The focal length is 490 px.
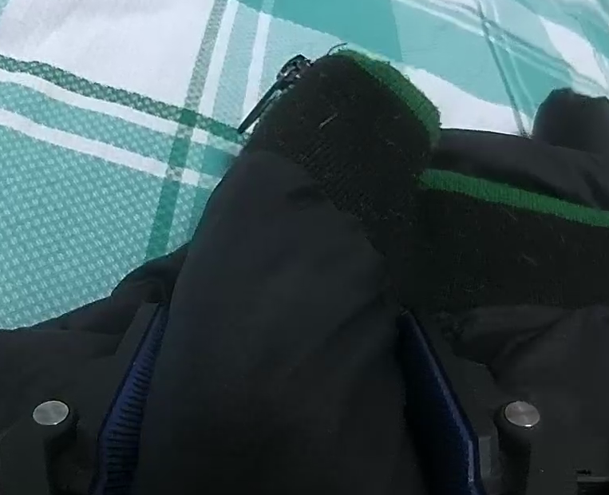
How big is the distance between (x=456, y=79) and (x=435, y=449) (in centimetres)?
24.2

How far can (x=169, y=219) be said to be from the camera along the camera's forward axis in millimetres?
151

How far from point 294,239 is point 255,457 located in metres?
0.048

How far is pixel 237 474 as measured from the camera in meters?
0.075

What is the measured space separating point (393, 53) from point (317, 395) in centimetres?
21.9

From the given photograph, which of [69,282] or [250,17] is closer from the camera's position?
[69,282]

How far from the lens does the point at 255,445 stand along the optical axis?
0.257ft

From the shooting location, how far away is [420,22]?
0.944 ft

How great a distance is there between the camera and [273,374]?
87 millimetres

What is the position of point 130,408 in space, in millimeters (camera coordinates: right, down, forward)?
(-31, 30, 83)

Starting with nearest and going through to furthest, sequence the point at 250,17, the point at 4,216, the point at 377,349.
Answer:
the point at 377,349 → the point at 4,216 → the point at 250,17

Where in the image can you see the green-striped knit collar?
(566, 255)

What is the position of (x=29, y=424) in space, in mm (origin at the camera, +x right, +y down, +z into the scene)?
(-45, 30, 69)

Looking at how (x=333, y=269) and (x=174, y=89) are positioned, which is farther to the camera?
(x=174, y=89)

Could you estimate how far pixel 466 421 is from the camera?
0.259 feet

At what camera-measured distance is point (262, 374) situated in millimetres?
86

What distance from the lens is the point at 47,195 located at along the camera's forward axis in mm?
136

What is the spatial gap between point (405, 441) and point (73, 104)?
0.145m
